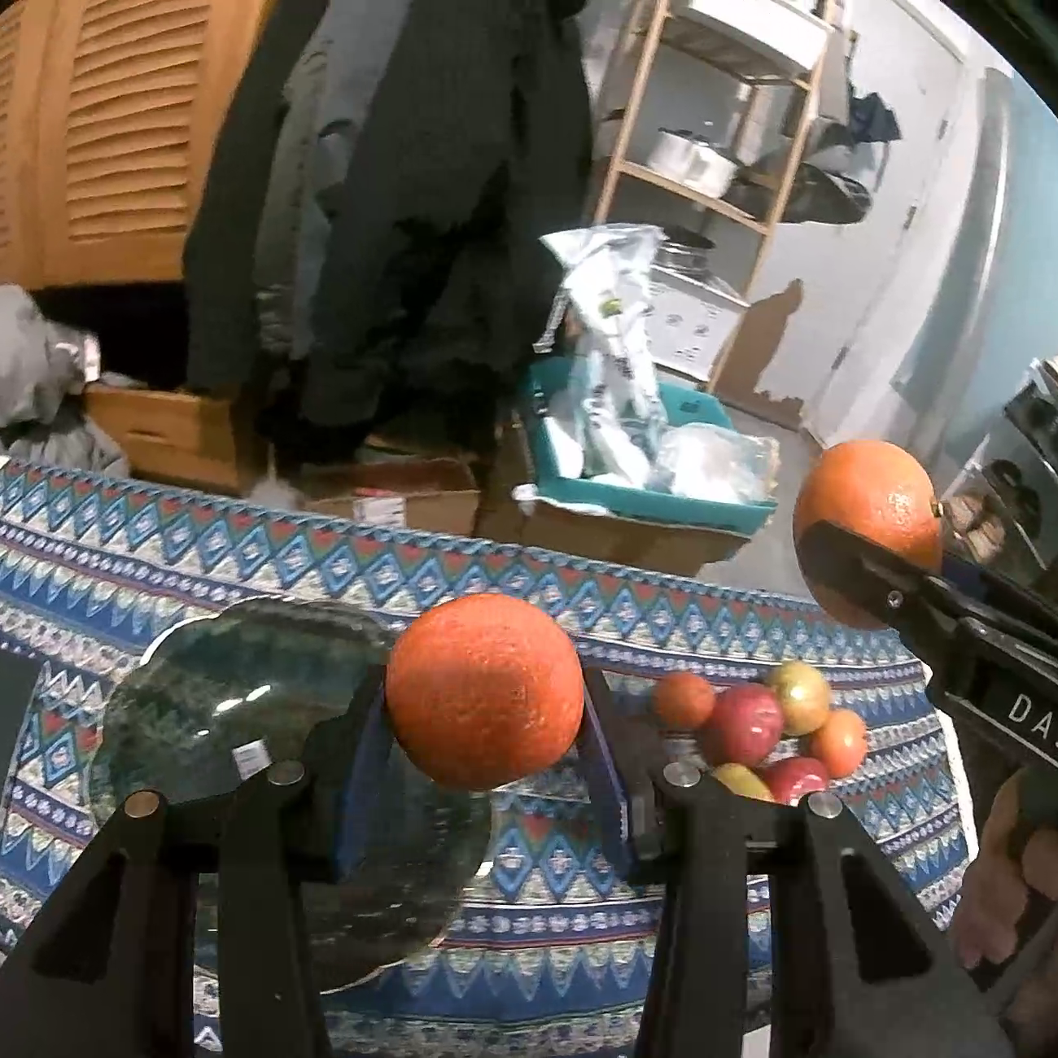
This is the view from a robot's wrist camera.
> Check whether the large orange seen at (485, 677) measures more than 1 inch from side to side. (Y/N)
Y
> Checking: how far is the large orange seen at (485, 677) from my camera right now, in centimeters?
9.3 centimeters
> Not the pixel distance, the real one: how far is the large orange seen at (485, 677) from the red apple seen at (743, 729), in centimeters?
31.9 centimeters
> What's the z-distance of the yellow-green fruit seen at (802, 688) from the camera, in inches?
13.6 inches
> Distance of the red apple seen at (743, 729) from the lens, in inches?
12.6 inches
